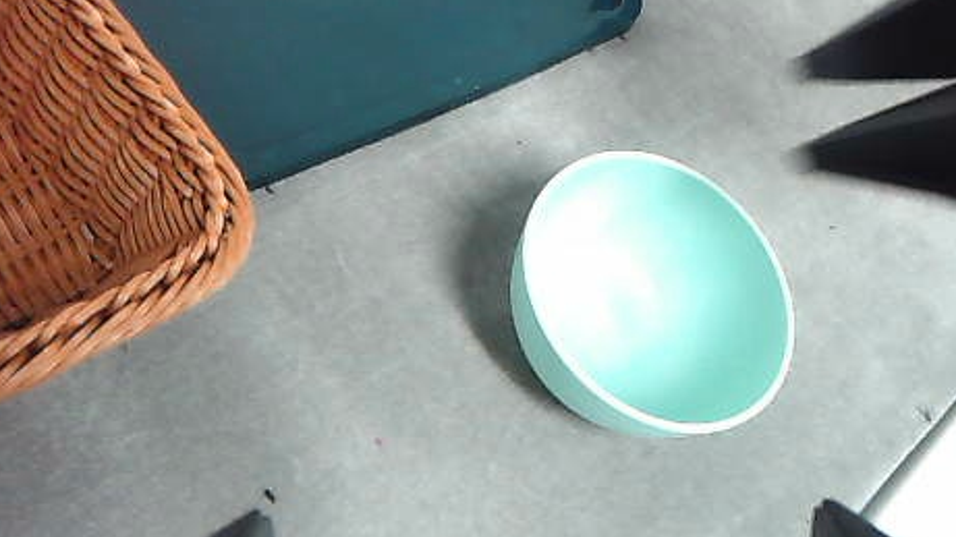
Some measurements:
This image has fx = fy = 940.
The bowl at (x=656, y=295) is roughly 0.117m across.
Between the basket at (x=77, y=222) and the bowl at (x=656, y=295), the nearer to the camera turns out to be the basket.
